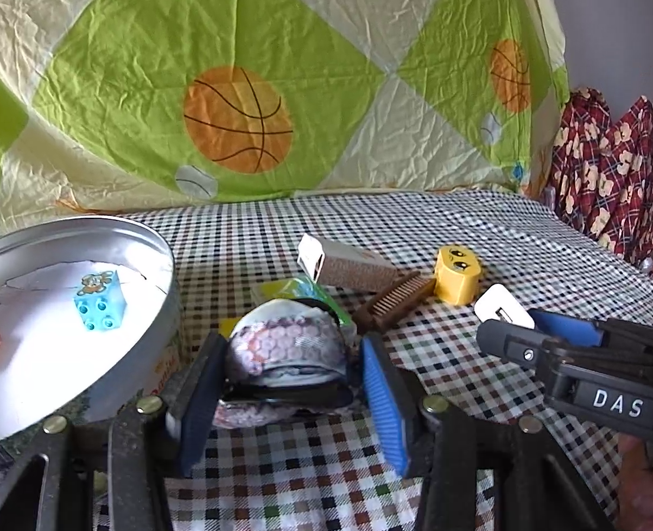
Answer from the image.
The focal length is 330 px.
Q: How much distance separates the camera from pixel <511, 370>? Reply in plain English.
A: Pixel <511, 370> appears at a camera distance of 20.7 cm.
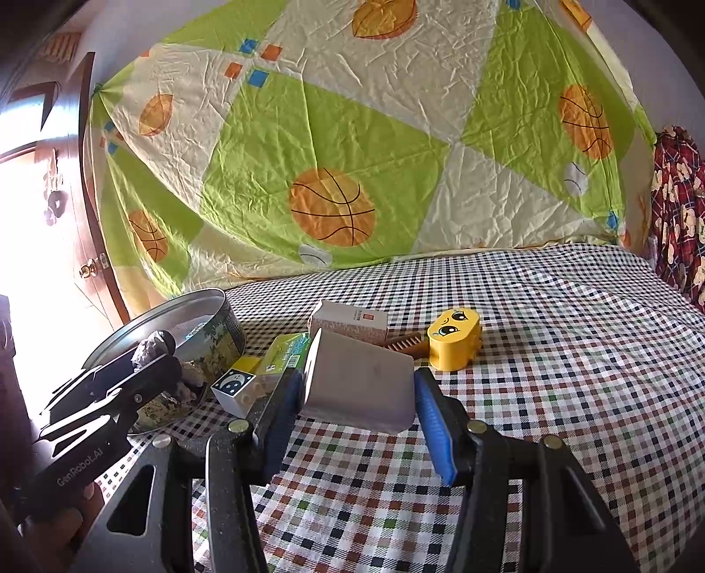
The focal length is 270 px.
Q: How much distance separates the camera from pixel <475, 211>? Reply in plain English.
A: Pixel <475, 211> appears at a camera distance of 42.7 cm.
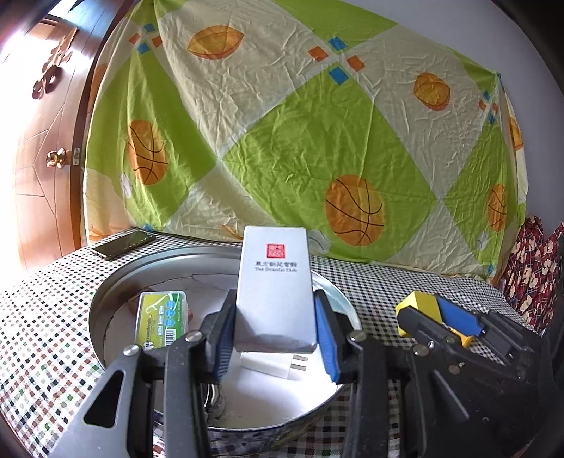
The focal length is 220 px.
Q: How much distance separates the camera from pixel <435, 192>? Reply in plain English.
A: Pixel <435, 192> appears at a camera distance of 42.4 cm.
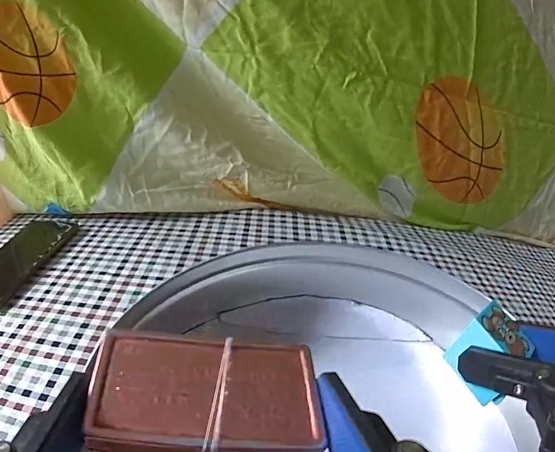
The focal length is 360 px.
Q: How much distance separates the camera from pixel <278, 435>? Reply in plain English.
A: Pixel <278, 435> appears at a camera distance of 8.8 cm.
